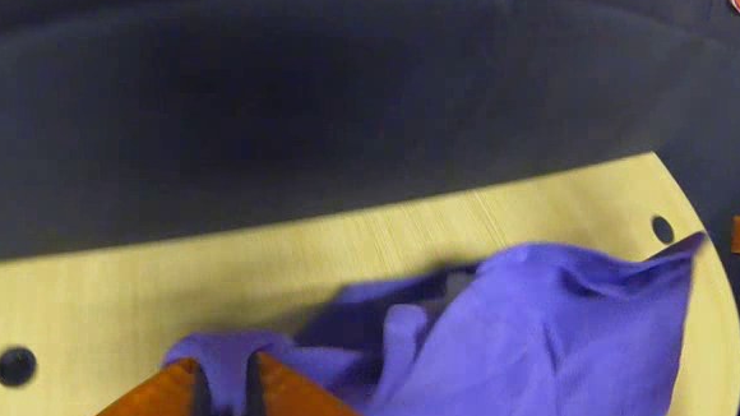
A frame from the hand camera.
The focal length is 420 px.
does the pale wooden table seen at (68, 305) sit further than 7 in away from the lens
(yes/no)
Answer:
Yes
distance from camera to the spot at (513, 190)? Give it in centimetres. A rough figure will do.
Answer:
Around 55 cm.
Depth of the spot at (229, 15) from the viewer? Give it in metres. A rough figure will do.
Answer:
Its depth is about 0.15 m.
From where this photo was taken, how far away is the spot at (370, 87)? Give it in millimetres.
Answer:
That's 238 mm.
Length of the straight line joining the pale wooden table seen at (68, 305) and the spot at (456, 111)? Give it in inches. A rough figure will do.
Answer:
My estimate is 17 in.
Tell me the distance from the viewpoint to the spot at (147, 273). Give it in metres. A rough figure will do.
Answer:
Around 0.38 m.
